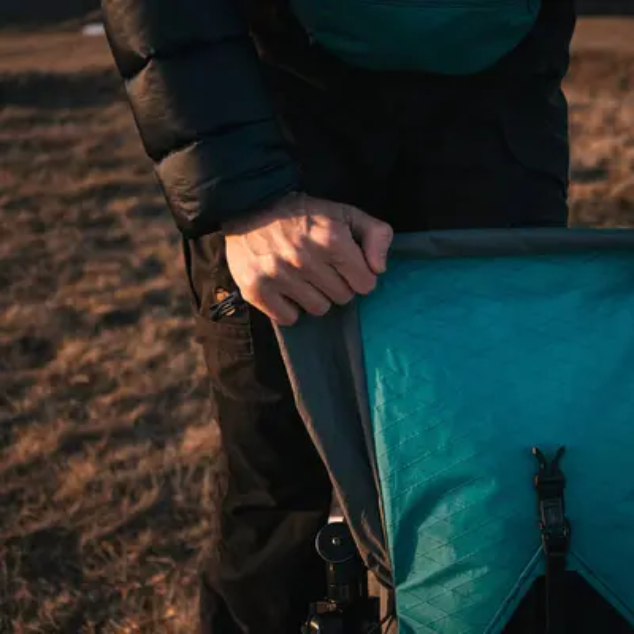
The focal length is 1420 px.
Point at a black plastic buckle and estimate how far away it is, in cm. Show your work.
Position in the image: (552, 503)
Opposite edges: (539, 449), (557, 553)
Apparent size = √((557 - 539)² + (553 - 449)²) = 106 px
True size ≈ 7.5 cm
Depth = focal length × true size / apparent size = 1420 × 7.5 / 106 = 100.5 cm
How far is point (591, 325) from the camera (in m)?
1.059
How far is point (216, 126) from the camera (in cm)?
102.4
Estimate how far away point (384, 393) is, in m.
1.038
